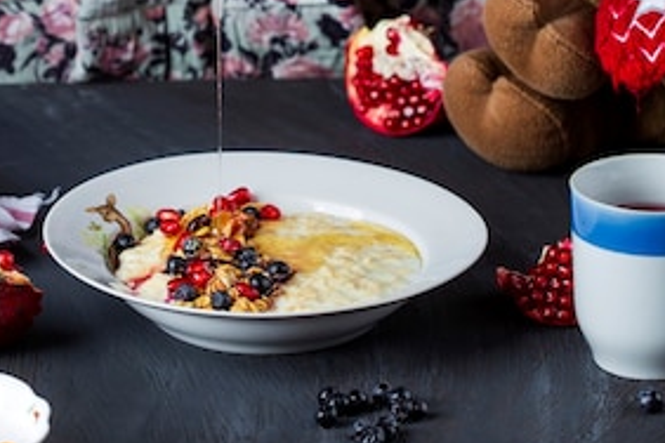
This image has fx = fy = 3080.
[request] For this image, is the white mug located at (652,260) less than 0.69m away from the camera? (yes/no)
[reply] No.
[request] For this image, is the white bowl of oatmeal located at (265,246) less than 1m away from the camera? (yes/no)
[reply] No.
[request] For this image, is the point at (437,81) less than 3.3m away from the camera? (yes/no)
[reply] Yes.
